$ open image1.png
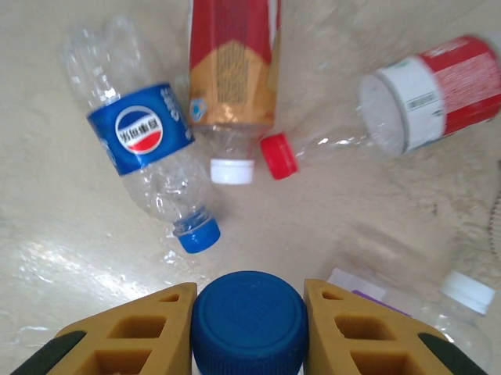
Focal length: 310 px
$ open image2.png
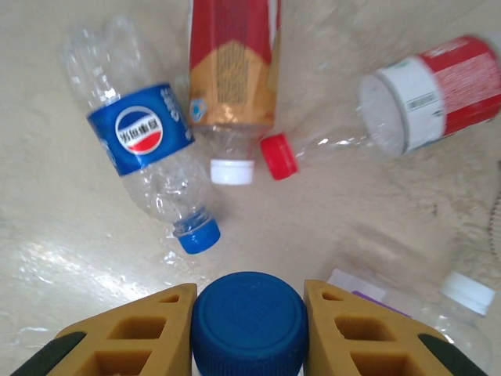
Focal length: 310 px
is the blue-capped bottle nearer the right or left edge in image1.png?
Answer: Left.
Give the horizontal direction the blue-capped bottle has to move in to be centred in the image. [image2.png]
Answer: Right.
